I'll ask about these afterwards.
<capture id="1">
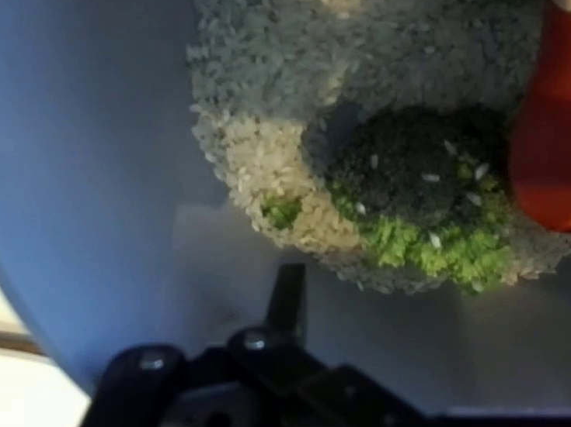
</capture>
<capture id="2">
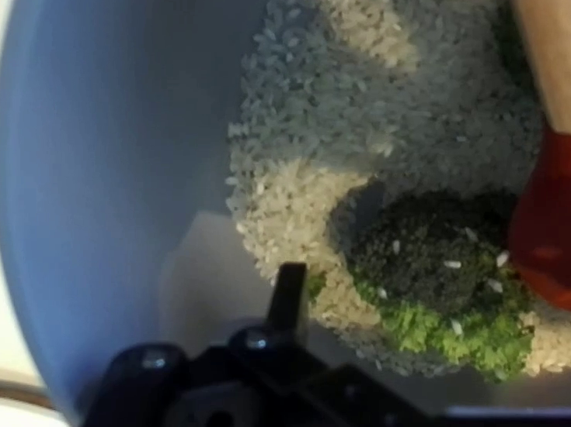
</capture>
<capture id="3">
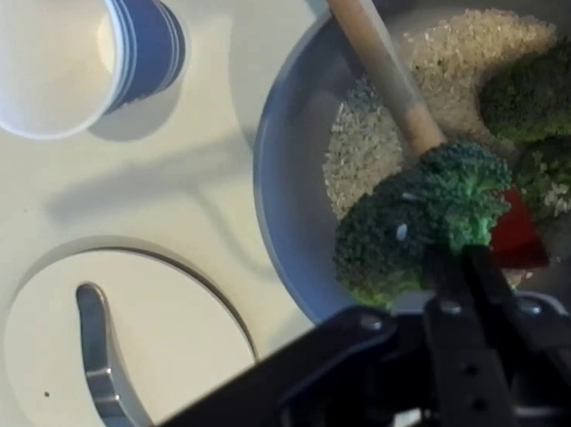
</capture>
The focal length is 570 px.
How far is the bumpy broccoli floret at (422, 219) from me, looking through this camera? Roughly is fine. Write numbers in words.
one hundred sixty-one millimetres
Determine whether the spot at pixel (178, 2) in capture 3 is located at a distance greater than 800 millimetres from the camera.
no
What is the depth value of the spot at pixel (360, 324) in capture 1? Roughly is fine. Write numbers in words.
two hundred one millimetres
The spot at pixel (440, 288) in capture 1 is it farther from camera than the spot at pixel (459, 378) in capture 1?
yes
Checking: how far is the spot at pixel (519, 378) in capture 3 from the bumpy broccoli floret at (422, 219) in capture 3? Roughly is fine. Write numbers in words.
fifty-nine millimetres
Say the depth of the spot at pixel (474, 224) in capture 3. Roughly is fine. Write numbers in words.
one hundred fifty-eight millimetres
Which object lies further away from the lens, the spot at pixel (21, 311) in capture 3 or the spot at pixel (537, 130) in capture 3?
the spot at pixel (21, 311) in capture 3
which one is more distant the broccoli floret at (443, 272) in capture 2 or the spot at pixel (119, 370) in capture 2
the broccoli floret at (443, 272) in capture 2
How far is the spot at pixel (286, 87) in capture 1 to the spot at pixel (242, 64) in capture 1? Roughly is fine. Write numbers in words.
fifteen millimetres
